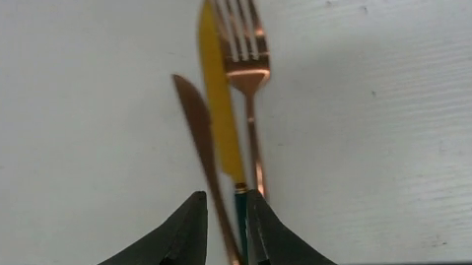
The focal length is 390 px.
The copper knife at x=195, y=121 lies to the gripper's left.
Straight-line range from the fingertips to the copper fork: 0.105 m.
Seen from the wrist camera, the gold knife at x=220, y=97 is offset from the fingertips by 0.006 m left.
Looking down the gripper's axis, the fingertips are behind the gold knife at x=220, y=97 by 0.089 m.
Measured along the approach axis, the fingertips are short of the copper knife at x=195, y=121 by 0.084 m.
